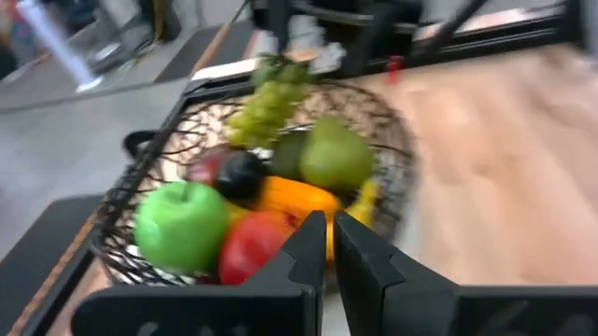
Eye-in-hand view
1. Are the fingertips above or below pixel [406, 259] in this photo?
above
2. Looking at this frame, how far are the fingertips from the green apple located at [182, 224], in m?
0.168 metres
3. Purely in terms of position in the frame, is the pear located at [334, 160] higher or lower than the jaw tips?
higher
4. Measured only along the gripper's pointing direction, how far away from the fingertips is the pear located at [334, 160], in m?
0.189 metres
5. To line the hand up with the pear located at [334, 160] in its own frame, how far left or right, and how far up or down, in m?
right 0.021 metres, down 0.037 metres
